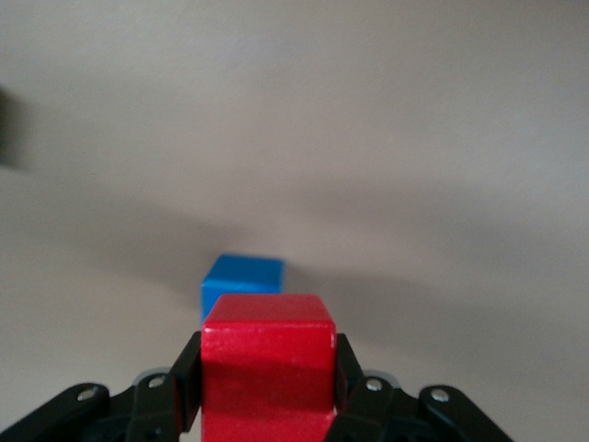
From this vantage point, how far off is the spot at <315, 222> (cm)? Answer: 26.0
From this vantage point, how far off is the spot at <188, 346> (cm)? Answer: 14.1
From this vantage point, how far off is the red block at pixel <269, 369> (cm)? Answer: 13.3
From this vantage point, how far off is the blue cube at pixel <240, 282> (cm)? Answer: 22.9
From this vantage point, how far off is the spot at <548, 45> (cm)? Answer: 22.3
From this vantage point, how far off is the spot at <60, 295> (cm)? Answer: 28.5
